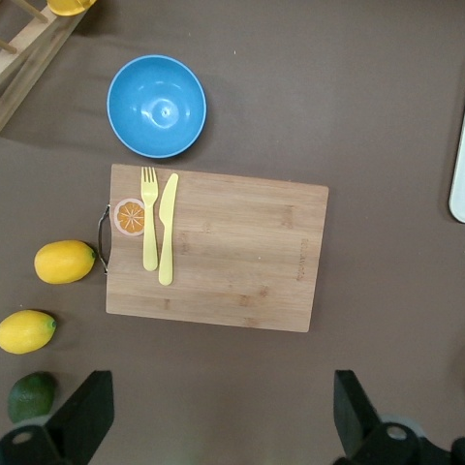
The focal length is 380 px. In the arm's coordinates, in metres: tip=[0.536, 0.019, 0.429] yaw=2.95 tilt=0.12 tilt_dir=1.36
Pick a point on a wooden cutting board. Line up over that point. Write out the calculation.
Wooden cutting board: at (248, 232)
Going straight down, the gripper lands at: (241, 219)
Error right in the image ≈ 0.009 m
Error up in the image ≈ -0.021 m
Image right, in the arm's axes = (cos(yaw), sin(yaw)) = (cos(2.95), sin(2.95)) = (-0.982, 0.190)
Image up, in the arm's axes = (-sin(yaw), cos(yaw)) = (-0.190, -0.982)
Move = error right × image right + error up × image up = 0.009 × (-0.982, 0.190) + (-0.021) × (-0.190, -0.982) = (-0.005, 0.022) m
New position = tip + move = (0.536, 0.019) + (-0.005, 0.022) = (0.531, 0.041) m
Length of the move = √((-0.005)² + 0.022²) = 0.023 m
Already lined up (within 0.02 m)? 0.023 ≥ 0.02, so no
